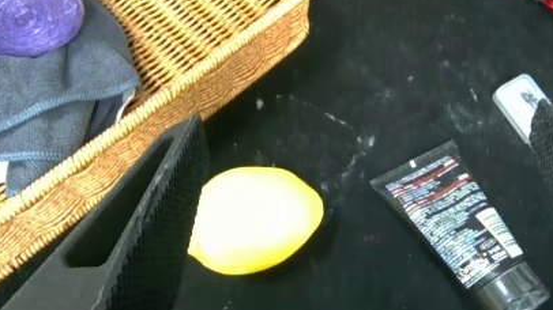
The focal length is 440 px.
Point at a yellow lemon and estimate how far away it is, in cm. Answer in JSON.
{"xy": [262, 207], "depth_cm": 26.1}
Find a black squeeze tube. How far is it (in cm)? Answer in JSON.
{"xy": [431, 189], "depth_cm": 32.0}
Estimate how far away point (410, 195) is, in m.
0.318
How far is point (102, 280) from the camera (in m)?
0.072
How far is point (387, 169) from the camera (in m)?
0.336
